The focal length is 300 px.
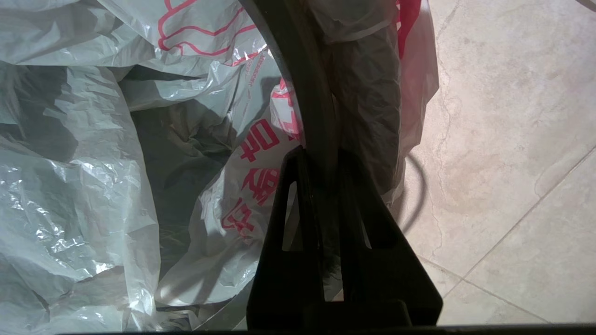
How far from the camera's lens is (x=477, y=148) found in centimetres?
36.7

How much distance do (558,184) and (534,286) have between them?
6.45 inches

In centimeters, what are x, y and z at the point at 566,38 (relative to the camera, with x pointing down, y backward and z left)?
(-13.2, -31.3, -27.5)

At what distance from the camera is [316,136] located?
0.108 m

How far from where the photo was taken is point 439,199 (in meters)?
0.400

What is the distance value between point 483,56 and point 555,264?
312 millimetres

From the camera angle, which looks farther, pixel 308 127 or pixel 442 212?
pixel 442 212

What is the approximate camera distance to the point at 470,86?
341 millimetres

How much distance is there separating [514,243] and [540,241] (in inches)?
1.27

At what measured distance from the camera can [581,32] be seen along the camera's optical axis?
31.0cm

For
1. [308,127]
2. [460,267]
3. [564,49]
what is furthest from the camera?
[460,267]

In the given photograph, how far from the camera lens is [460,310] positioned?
47.1 cm

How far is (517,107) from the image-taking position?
0.344 meters

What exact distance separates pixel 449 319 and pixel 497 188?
239 millimetres

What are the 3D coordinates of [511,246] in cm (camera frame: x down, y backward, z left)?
(11.1, -41.2, -29.0)

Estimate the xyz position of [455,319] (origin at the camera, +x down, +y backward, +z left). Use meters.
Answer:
(0.247, -0.481, -0.247)

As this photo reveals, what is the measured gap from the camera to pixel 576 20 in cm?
30.6

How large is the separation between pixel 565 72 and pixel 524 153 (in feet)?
0.311

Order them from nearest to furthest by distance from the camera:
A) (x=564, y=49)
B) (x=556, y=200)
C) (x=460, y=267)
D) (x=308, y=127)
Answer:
1. (x=308, y=127)
2. (x=564, y=49)
3. (x=556, y=200)
4. (x=460, y=267)

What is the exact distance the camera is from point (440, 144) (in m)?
0.370

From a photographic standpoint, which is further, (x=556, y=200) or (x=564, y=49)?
(x=556, y=200)

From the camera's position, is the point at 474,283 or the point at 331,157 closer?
the point at 331,157
